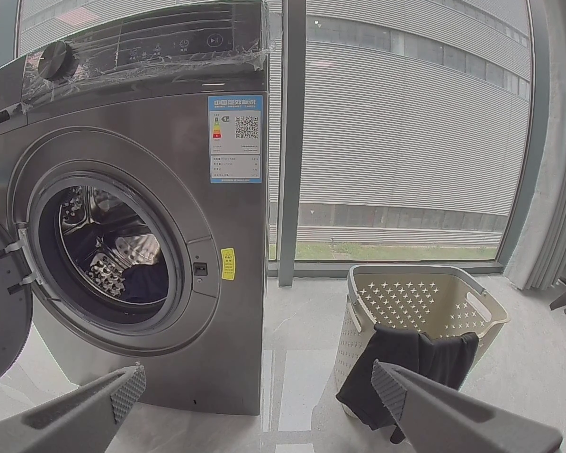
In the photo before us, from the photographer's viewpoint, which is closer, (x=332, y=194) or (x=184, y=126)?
(x=184, y=126)

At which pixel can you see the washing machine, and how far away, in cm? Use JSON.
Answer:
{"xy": [179, 193], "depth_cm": 31.7}

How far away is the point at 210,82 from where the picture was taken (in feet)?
0.864

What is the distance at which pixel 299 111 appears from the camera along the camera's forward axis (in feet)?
2.859

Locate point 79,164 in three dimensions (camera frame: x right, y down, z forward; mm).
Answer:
(-304, -100, 294)

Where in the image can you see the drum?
(108, 256)

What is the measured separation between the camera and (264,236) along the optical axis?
13.61 inches

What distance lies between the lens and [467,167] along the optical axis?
116.8cm

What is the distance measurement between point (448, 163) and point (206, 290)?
4.363ft

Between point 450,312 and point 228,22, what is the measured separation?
0.858 m

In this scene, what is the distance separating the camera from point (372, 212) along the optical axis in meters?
1.215

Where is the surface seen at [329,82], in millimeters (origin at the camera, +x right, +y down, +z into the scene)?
(207, -613, 973)

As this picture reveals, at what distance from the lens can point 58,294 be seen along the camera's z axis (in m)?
0.376

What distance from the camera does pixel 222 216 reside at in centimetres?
32.8

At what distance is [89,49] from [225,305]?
1.424 feet

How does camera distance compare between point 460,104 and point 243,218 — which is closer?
point 243,218

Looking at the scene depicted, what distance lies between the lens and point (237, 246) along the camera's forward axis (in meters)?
0.345

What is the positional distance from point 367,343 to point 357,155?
875 millimetres

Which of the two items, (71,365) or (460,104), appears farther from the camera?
(460,104)
